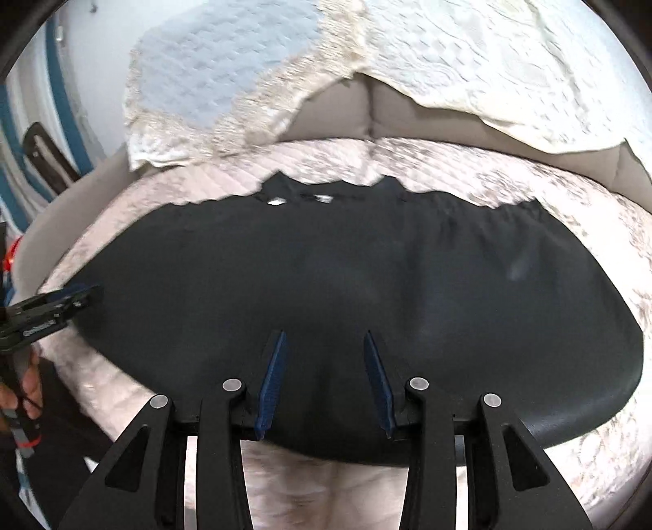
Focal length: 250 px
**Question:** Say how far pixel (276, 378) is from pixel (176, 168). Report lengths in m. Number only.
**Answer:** 0.671

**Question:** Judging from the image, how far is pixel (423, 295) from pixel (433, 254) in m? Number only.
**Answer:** 0.052

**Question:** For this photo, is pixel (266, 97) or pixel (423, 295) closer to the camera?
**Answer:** pixel (423, 295)

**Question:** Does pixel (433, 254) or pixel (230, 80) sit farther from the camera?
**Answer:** pixel (230, 80)

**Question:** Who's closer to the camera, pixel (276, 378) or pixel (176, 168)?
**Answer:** pixel (276, 378)

